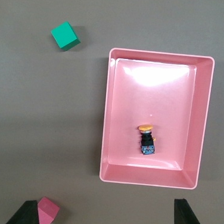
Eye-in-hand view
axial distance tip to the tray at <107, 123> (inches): 16.9
